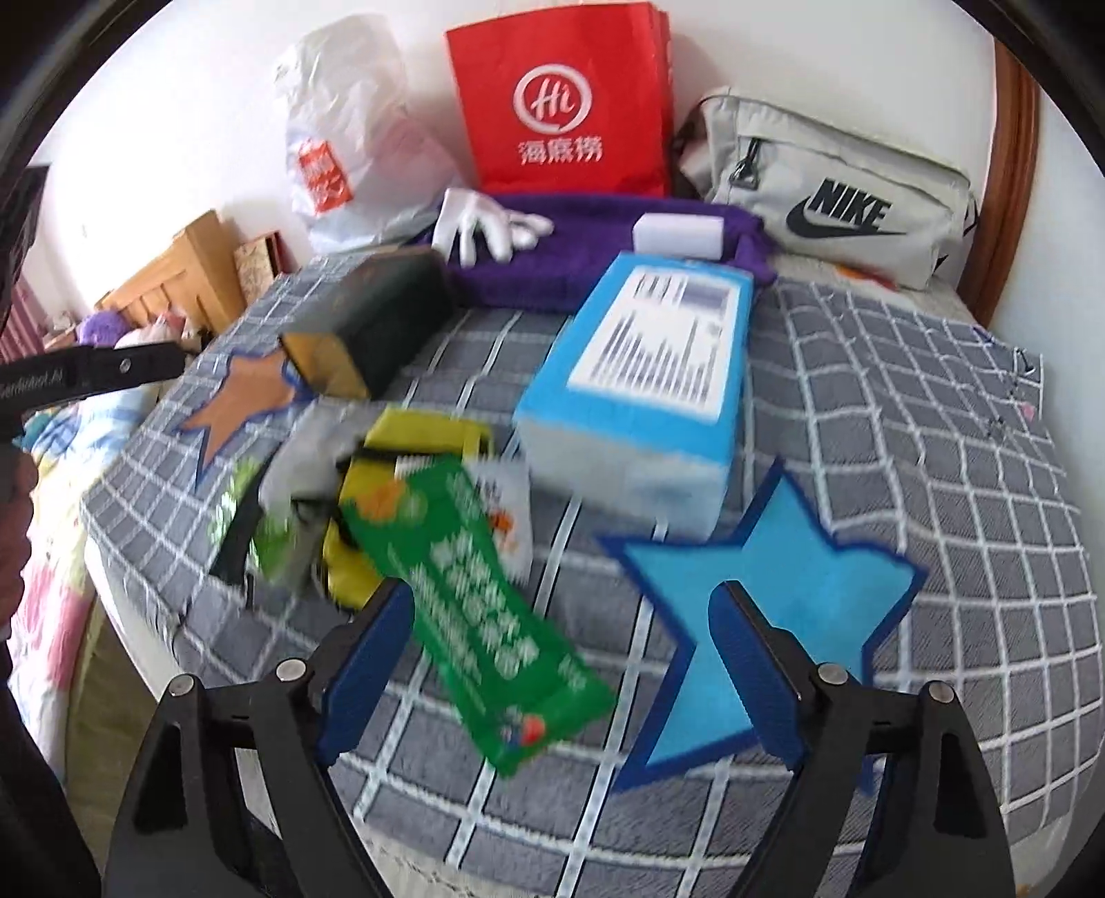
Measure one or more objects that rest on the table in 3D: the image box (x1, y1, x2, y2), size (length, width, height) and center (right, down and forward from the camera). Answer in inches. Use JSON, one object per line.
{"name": "blue and white box", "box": [515, 253, 754, 539], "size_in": [5.8, 3.4, 2.3], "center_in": [2.2, -1.5, 8.4]}

